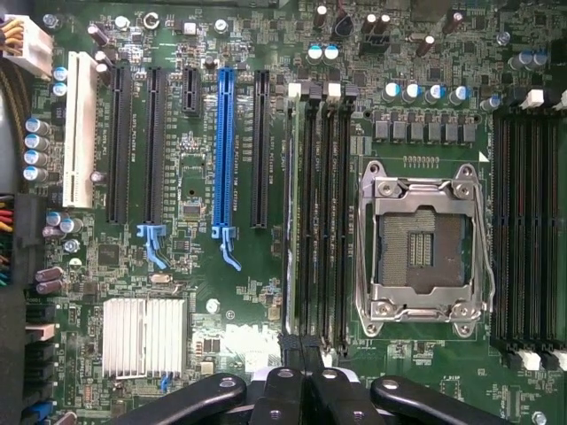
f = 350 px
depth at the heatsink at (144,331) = 0.193m
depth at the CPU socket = 0.204m
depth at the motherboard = 0.205m
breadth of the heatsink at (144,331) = 0.045m
